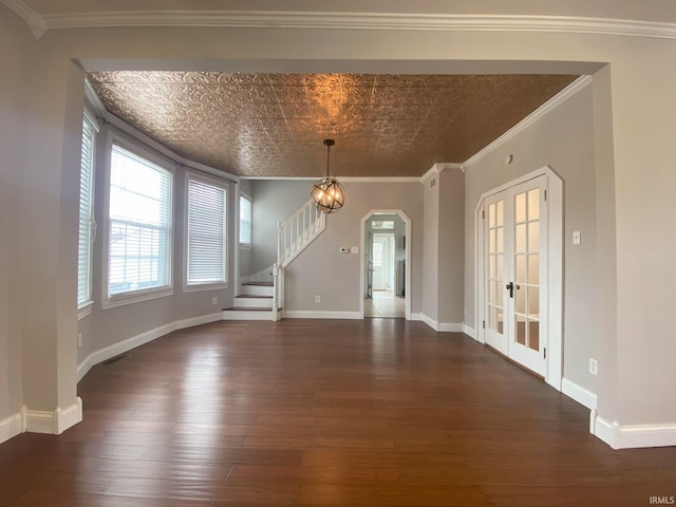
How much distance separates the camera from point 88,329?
3.04 metres

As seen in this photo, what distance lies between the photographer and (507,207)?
3.57 meters

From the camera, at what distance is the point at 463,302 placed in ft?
15.7

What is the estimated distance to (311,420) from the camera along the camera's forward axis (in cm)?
212

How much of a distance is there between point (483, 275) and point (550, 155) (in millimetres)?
1850

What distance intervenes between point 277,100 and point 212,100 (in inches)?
25.7

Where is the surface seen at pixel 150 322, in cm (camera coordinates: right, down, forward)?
(-267, 99, 414)

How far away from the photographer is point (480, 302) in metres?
4.27

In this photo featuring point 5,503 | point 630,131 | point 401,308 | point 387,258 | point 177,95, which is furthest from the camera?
point 387,258

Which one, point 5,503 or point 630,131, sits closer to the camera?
point 5,503

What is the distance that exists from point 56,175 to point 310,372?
263 centimetres

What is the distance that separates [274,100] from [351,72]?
1.13 metres

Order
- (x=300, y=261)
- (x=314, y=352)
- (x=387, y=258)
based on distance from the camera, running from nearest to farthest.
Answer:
(x=314, y=352) → (x=300, y=261) → (x=387, y=258)

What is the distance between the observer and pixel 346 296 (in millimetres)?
5859

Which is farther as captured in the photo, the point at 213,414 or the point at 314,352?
the point at 314,352

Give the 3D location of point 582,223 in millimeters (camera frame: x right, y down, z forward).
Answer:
(2071, -255, 2457)

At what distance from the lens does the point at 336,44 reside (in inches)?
73.6

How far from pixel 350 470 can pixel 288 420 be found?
2.13 ft

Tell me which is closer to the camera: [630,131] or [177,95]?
[630,131]

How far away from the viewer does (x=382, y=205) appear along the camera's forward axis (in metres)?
5.75

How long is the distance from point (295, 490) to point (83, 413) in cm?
184

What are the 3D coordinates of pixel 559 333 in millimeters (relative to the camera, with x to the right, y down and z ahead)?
(2032, 732, 2664)

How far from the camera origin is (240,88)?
2652 millimetres
